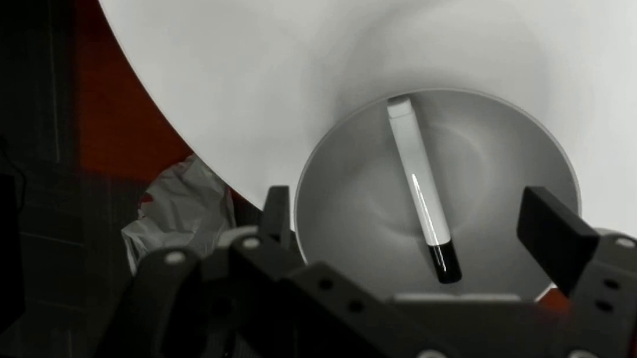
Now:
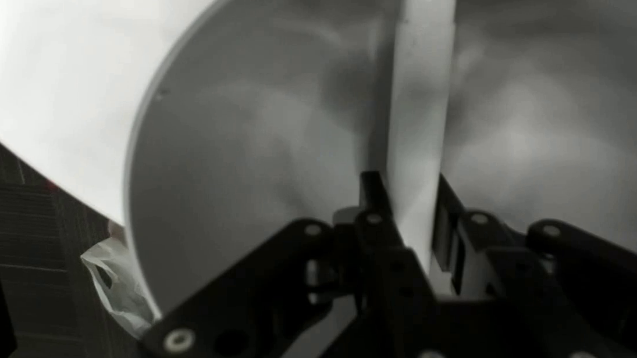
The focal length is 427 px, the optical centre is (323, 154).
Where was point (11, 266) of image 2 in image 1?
[32, 235]
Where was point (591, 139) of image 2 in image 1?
[518, 180]
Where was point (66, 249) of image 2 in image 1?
[87, 224]
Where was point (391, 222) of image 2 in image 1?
on the gripper
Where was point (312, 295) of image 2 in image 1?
on the gripper
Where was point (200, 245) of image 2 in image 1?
[318, 211]
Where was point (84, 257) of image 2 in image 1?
[124, 231]
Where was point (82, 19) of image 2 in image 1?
[255, 84]
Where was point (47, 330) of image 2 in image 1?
[55, 298]
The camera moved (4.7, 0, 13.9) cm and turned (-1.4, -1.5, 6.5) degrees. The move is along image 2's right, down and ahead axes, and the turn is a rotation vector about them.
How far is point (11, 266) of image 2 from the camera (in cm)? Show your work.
Same point in image 1: (32, 235)
Lens distortion: small
Without the rotation = (32, 235) rotated by (1.4, 1.5, -6.5) degrees = (60, 254)
Shift in x = 60 - 11 = 49 px
Pixels from centre = 60 - 323 = -263 px
Depth = (focal length * move right - pixels from centre * move ahead) / shift = (427 * 4.7 - (-263) * 13.9) / 49 = (2006.9 - (-3655.7)) / 49 = 5662.6 / 49 = 115.6 cm
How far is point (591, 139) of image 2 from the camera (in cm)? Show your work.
Same point in image 1: (518, 180)
Lens distortion: small
Without the rotation = (518, 180) rotated by (1.4, 1.5, -6.5) degrees = (533, 147)
Shift in x = 533 - 591 = -58 px
Pixels from centre = 533 - 323 = 210 px
Depth = (focal length * move right - pixels from centre * move ahead) / shift = (427 * 4.7 - 210 * 13.9) / (-58) = (2006.9 - 2919) / (-58) = -912.1 / (-58) = 15.7 cm
